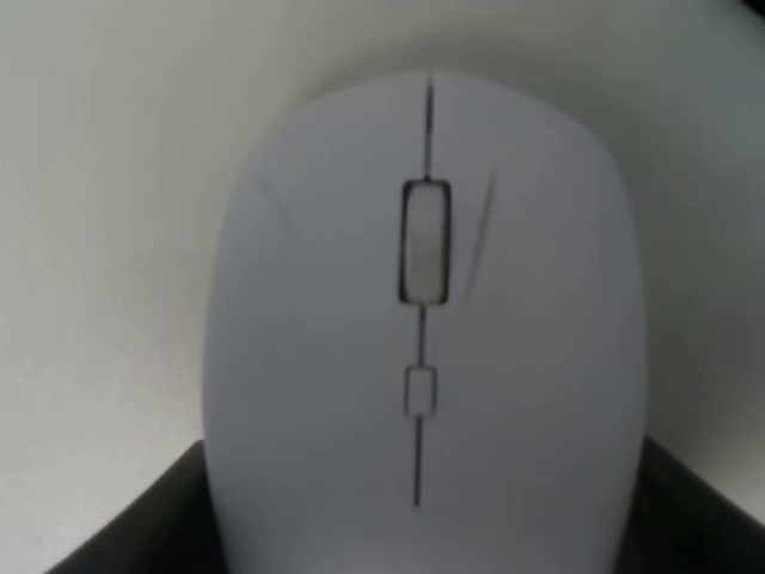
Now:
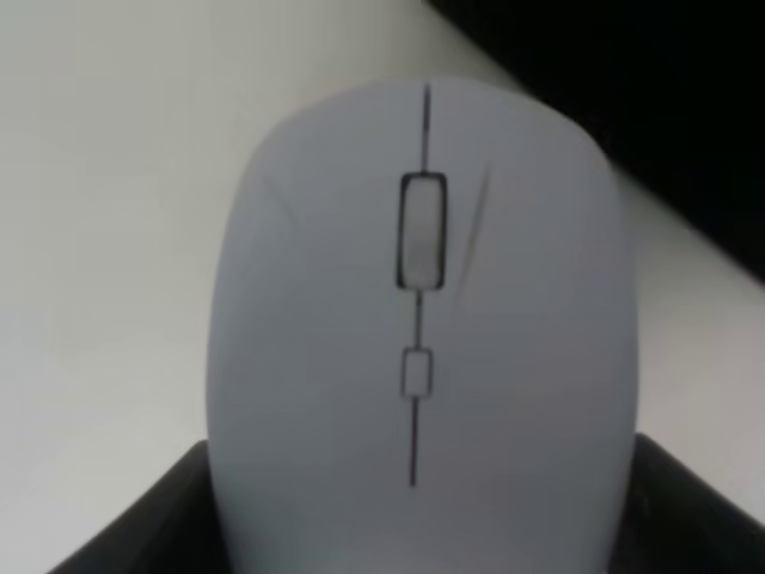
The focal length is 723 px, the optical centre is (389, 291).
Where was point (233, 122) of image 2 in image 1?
[291, 18]
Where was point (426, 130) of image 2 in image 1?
moved
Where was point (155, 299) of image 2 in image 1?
[197, 269]
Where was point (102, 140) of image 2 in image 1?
[114, 54]
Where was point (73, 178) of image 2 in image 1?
[79, 110]
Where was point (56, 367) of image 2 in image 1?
[73, 365]
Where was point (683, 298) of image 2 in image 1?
out of view
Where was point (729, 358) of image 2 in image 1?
out of view
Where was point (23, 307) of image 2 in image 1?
[24, 288]
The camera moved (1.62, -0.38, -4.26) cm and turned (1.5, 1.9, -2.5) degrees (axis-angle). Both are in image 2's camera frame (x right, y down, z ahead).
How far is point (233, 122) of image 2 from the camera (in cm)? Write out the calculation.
Same point in image 1: (291, 18)
Lens distortion: small
Corrected for the turn = (291, 18) rotated by (-1.5, -1.9, 2.5) degrees = (279, 34)
Parallax in y = 34 - 122 = -88 px
Pixels from centre = 34 - 291 = -257 px
Depth = (focal length * move down - pixels from centre * move ahead) / parallax = (723 * (-0.38) - (-257) * (-4.26)) / (-88) = (-274.74 - 1094.82) / (-88) = -1369.56 / (-88) = 15.6 cm
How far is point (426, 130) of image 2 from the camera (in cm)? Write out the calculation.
Same point in image 1: it moved, so can't triangulate
Depth ≈ 10.2 cm
